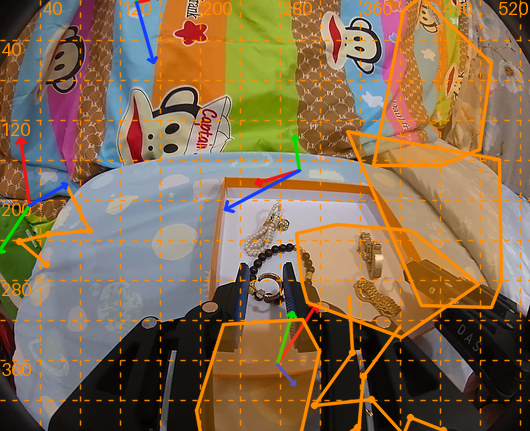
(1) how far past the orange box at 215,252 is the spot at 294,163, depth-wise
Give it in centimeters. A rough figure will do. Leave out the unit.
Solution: 18
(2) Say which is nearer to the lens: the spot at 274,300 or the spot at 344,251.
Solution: spot at 274,300
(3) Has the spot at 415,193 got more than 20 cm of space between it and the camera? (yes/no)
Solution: yes
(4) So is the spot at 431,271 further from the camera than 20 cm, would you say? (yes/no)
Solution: no
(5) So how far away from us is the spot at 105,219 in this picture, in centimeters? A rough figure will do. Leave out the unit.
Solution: 20
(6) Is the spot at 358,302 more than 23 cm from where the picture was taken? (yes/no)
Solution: no
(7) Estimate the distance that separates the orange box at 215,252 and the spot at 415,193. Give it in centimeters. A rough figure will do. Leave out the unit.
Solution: 40
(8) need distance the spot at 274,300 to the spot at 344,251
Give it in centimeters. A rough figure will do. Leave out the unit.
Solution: 10
